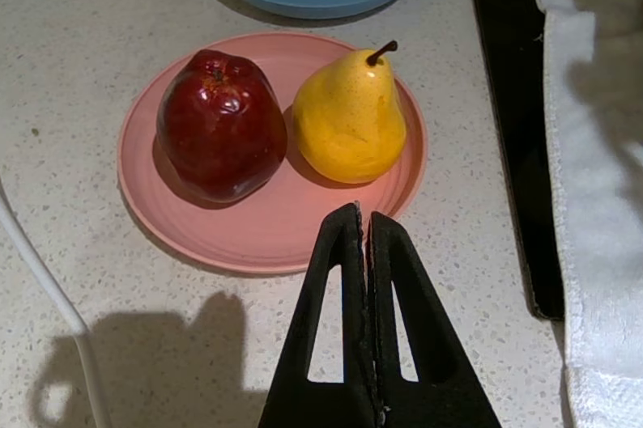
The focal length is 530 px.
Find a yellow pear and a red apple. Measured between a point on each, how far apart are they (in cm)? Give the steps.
Yellow pear: pixel (351, 115), depth ≈ 28.4 cm
Red apple: pixel (219, 123), depth ≈ 26.7 cm
Offset in the image plane ≈ 6.8 cm
Depth offset = 28.4 - 26.7 = 1.7 cm
Straight-line distance = √(offset in the image plane² + depth offset²) = √(6.8² + 1.7²) = 7.0 cm
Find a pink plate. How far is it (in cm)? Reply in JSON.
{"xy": [266, 234], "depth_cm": 31.6}
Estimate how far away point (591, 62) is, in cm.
39.0
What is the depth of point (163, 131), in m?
0.278
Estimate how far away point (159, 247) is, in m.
0.316
